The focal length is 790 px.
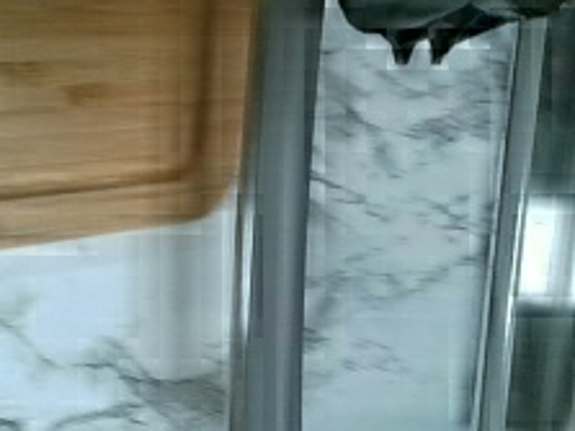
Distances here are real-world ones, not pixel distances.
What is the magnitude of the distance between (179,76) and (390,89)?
0.100 metres

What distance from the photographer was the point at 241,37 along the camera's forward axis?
261mm

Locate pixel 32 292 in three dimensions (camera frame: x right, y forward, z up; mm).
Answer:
(-83, 259, -25)

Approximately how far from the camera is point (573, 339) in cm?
32.1

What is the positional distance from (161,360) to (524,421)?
152mm

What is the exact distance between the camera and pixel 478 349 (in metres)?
0.355

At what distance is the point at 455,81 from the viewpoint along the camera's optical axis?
0.333 metres

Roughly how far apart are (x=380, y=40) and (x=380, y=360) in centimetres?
13.0

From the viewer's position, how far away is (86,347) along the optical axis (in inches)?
10.64

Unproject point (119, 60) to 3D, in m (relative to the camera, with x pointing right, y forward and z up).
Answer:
(-0.052, 0.243, 0.048)

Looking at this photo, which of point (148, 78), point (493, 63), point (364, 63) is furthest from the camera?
point (493, 63)

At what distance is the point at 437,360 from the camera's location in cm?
34.6

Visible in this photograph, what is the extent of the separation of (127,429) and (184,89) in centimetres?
12.0

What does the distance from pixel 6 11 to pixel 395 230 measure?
0.173 meters

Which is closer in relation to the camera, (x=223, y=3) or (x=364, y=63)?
(x=223, y=3)

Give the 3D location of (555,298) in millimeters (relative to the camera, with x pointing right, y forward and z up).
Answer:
(109, 324, -33)

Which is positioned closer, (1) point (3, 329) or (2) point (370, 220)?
(1) point (3, 329)

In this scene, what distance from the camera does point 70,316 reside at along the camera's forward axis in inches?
10.48

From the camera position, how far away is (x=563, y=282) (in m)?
0.323

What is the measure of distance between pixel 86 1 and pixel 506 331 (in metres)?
0.214

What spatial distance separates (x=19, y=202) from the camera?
0.770ft

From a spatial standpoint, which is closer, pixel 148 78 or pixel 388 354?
pixel 148 78

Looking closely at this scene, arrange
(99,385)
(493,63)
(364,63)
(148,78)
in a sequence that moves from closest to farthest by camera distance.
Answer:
(148,78)
(99,385)
(364,63)
(493,63)
